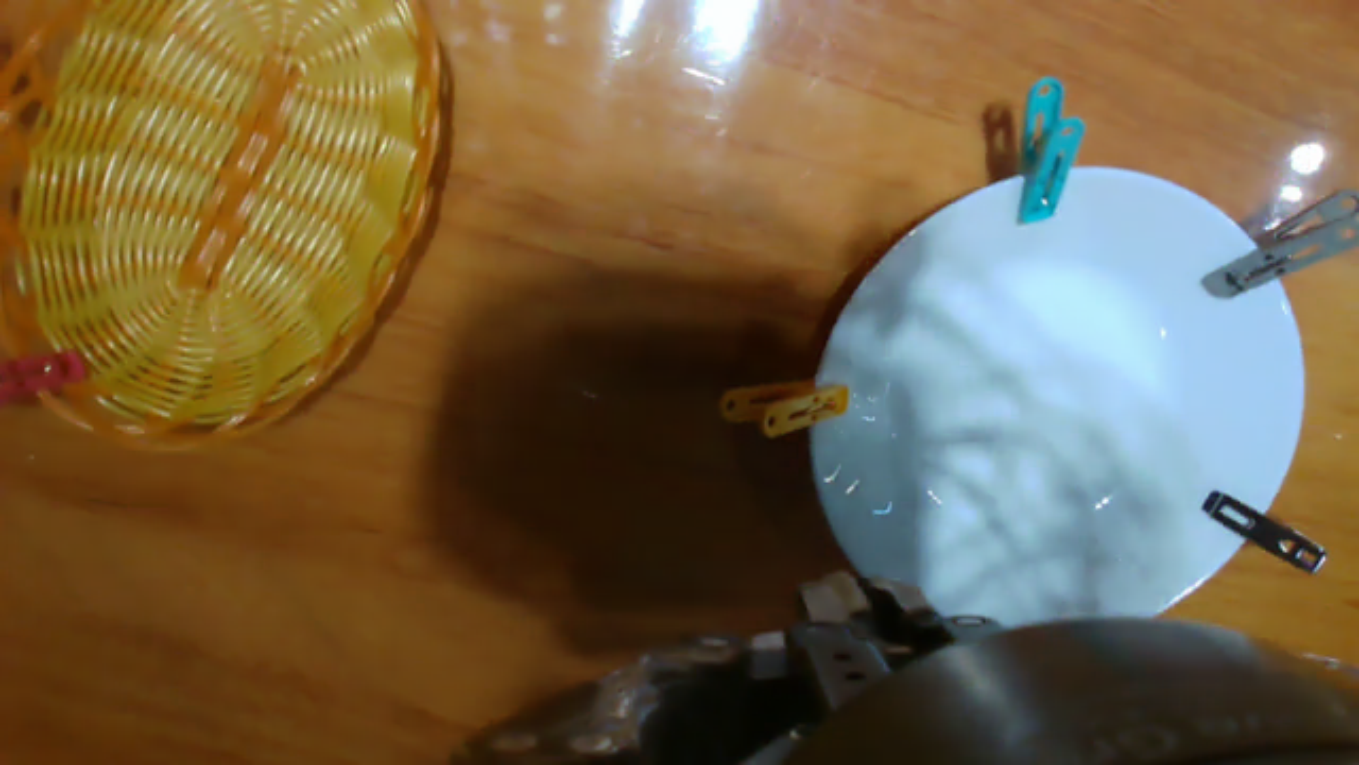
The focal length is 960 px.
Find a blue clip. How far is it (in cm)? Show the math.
Pixel: (1041, 149)
Opposite edges: (1046, 218), (1058, 82)
Span in pixels = sqrt((1058 - 1046)^2 + (218 - 82)^2) = 137 px
True span ≈ 5.2 cm
Distance from the camera = focal length * true span / span in pixels = 960 * 5.2 / 137 = 36.4 cm
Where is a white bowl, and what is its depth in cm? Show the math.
Pixel: (1062, 426)
Opposite edges: (847, 409), (1305, 380)
Span in pixels = sqrt((1305 - 847)^2 + (409 - 380)^2) = 459 px
True span ≈ 18.5 cm
Distance from the camera = focal length * true span / span in pixels = 960 * 18.5 / 459 = 38.7 cm
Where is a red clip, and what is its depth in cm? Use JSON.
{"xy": [32, 381], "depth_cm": 35.4}
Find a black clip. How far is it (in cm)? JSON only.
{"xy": [1264, 532], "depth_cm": 40.5}
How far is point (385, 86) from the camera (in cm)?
37.1
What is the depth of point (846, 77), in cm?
38.9
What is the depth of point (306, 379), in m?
0.37
